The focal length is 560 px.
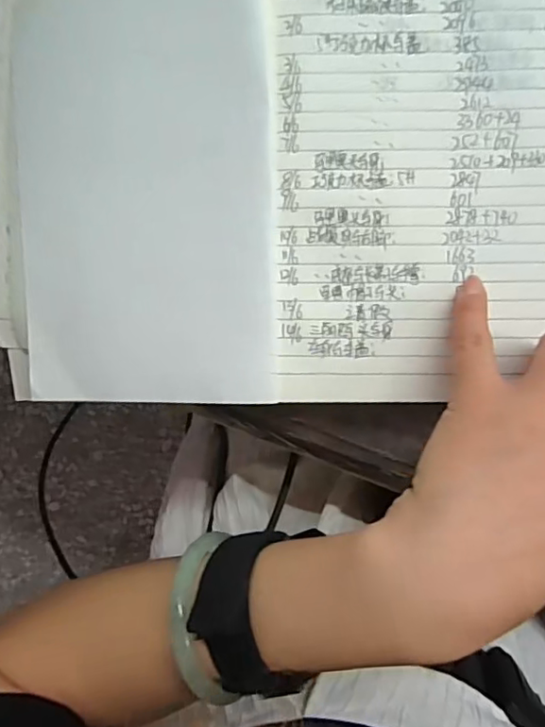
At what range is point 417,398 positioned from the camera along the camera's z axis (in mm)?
245

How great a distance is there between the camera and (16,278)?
0.282 m

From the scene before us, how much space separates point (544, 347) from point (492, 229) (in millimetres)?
59

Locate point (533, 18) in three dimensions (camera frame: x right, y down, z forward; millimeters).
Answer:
(109, -145, 233)

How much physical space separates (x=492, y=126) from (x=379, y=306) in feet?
0.294

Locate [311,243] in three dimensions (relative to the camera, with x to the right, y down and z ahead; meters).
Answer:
(0.017, -0.053, 0.244)

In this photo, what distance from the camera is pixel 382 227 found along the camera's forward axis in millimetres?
242

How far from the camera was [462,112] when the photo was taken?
0.238 metres

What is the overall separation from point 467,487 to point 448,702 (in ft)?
0.528

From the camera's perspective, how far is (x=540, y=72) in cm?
23.5

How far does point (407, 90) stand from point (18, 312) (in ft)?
0.705

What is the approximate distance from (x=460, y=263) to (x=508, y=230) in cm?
2.4

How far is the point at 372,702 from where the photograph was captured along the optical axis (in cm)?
26.9

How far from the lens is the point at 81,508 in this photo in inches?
44.73

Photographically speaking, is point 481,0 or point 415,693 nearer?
point 481,0

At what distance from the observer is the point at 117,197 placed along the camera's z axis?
0.850 ft

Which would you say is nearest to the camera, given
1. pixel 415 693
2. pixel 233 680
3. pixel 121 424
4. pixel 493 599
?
pixel 493 599

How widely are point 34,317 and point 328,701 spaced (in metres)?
0.234

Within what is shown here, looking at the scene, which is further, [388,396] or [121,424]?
[121,424]

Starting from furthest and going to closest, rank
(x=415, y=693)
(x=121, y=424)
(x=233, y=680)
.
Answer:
(x=121, y=424), (x=415, y=693), (x=233, y=680)

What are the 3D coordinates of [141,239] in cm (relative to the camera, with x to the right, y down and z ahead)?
(-6.2, -5.9, 25.9)

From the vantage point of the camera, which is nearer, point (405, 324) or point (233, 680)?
point (233, 680)

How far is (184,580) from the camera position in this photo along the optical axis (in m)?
0.224
